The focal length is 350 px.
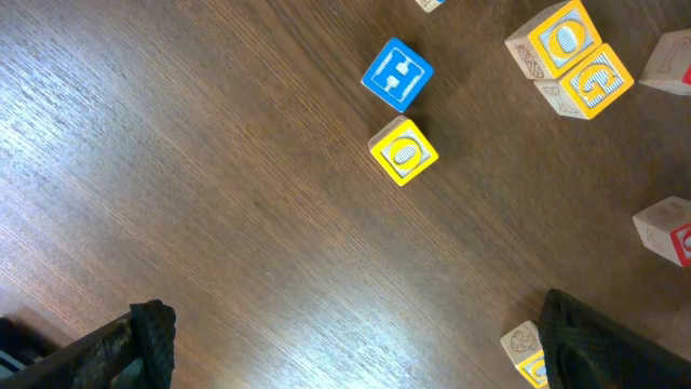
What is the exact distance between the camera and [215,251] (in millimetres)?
265

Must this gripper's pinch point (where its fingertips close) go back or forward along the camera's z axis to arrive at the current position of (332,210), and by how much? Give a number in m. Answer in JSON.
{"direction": "forward", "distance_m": 0.159}

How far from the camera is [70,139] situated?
242mm

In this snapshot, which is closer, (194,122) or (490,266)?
(194,122)

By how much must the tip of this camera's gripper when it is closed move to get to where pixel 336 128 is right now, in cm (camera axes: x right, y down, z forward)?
(-0.6, -7.9, 14.1)

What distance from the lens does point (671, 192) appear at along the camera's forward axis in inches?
9.69

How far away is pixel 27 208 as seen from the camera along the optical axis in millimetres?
257

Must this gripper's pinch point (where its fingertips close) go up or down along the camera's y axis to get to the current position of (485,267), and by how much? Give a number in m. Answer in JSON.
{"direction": "down", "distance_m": 0.021}

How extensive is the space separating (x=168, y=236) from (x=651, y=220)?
1.131ft

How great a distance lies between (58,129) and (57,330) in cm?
17.1

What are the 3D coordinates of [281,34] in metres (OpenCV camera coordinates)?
(-0.041, -0.102, 0.220)

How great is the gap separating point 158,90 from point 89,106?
50 millimetres

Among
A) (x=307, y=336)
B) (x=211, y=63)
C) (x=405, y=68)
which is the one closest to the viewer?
(x=405, y=68)

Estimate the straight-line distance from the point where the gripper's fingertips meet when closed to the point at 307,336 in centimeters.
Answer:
21.1

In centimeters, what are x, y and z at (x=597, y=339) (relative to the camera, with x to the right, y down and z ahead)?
(4.9, 2.8, 6.8)

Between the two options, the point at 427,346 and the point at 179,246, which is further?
the point at 427,346

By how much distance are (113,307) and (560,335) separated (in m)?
0.318

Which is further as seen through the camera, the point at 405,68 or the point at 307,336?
the point at 307,336

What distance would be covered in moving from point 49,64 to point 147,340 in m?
0.244

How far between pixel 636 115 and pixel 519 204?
9.4cm

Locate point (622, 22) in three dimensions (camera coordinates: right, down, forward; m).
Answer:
(0.172, -0.108, 0.216)

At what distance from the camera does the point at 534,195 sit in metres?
0.249

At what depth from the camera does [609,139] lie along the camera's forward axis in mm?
237

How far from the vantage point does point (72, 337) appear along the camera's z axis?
29.0 cm

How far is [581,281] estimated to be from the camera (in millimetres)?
268

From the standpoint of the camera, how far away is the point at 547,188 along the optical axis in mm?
247

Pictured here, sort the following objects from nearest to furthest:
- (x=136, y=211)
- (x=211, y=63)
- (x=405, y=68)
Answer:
(x=405, y=68), (x=211, y=63), (x=136, y=211)
